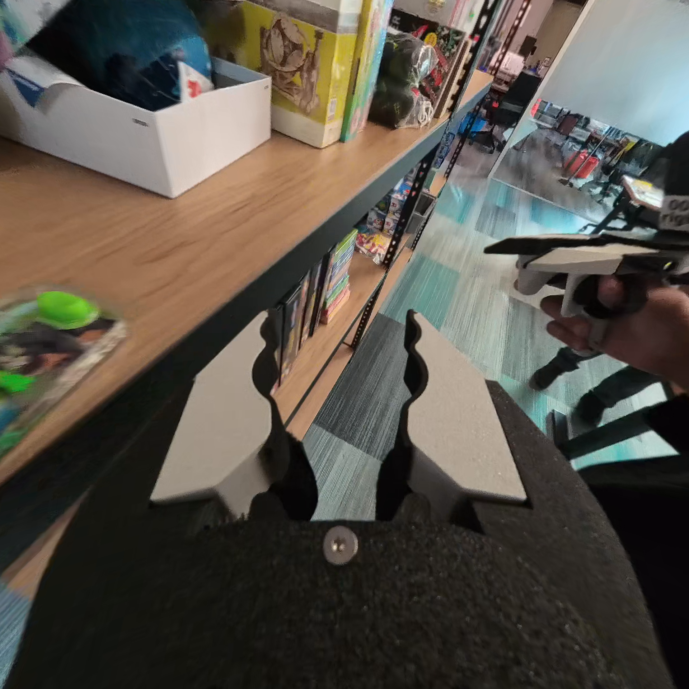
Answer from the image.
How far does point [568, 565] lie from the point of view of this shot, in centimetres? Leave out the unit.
5.1

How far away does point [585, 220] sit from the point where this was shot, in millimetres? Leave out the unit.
4043

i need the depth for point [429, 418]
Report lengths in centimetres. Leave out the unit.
7.9

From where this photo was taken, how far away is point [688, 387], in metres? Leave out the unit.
0.258

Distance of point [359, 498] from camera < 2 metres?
Yes

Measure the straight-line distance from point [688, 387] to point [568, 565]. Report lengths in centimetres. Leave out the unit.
33.8

